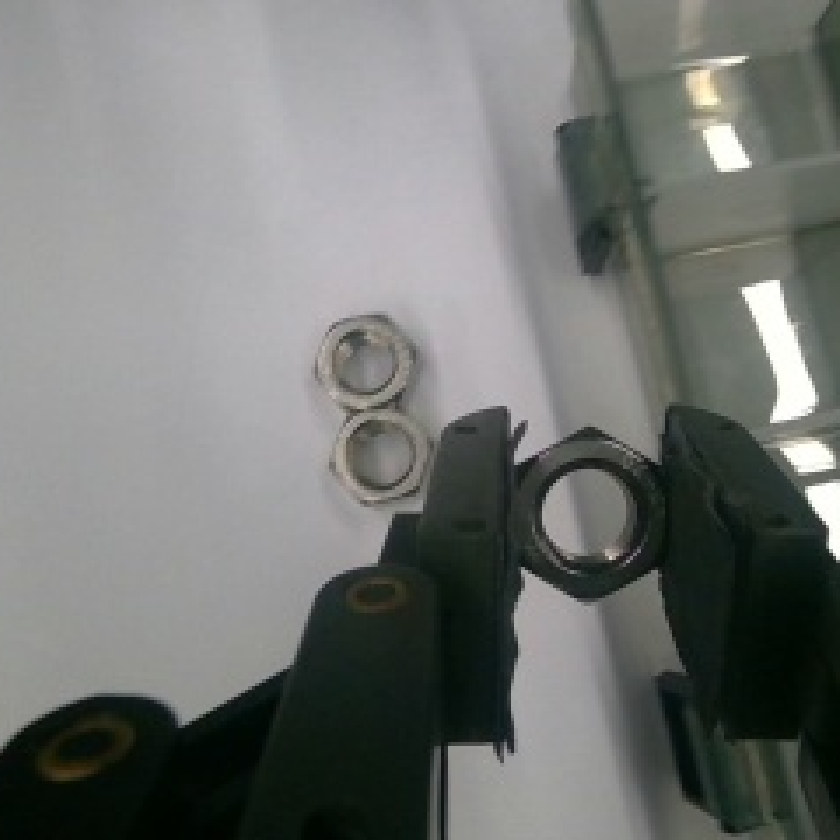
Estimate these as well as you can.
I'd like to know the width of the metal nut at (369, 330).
21 millimetres
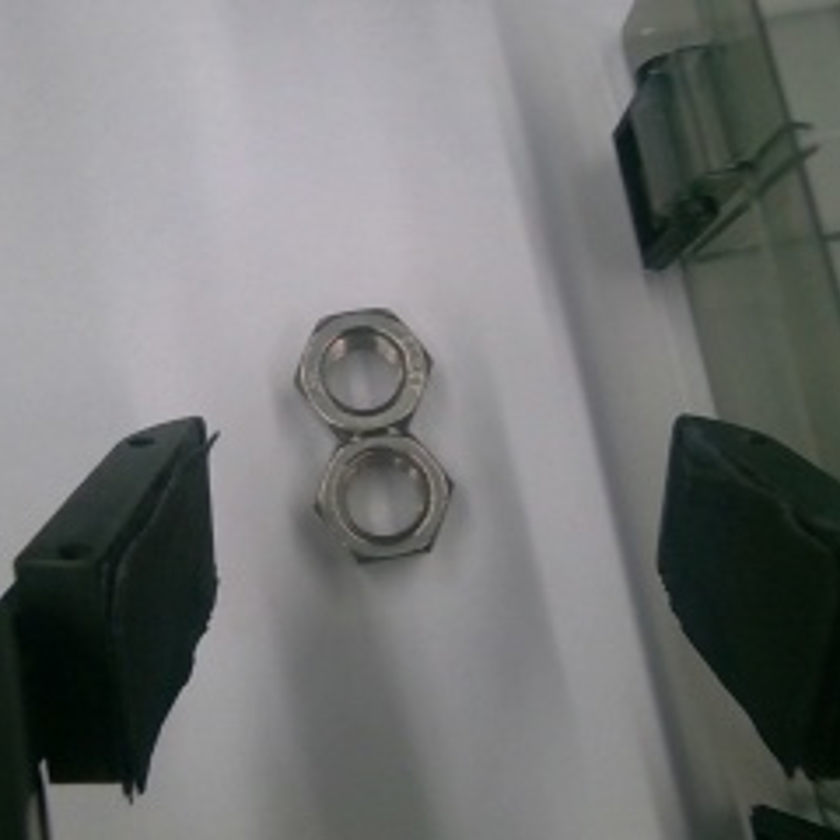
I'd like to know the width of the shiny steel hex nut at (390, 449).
22 millimetres
